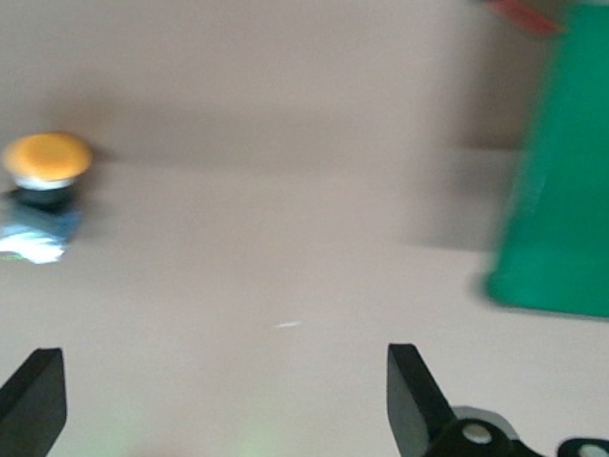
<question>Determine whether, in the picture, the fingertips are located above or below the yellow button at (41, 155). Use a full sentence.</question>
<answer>In the picture, the fingertips are below the yellow button at (41, 155).</answer>
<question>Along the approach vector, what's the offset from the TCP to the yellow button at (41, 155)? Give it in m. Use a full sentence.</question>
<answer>Along the gripper's pointing direction, the yellow button at (41, 155) lies ahead of the fingertips by 0.151m.</answer>
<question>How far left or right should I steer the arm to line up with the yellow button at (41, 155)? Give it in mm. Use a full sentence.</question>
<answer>Relative to the jaws, the side-to-side position of the yellow button at (41, 155) is 117mm to the left.</answer>
